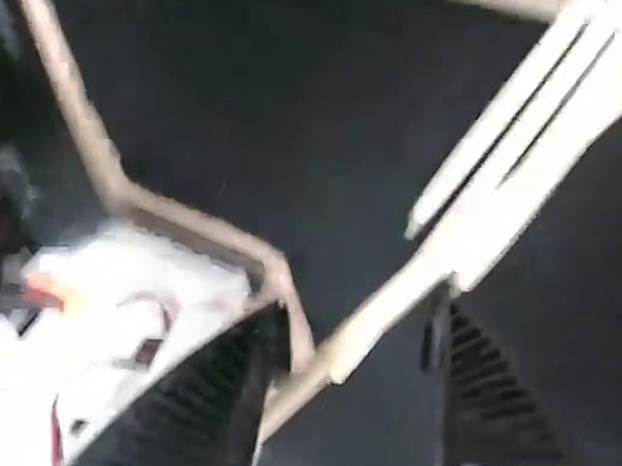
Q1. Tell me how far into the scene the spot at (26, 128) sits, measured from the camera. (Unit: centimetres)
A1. 18 centimeters

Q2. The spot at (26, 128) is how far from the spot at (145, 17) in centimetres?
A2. 6 centimeters

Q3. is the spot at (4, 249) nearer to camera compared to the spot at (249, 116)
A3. nope

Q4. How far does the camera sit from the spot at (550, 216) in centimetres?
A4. 17 centimeters

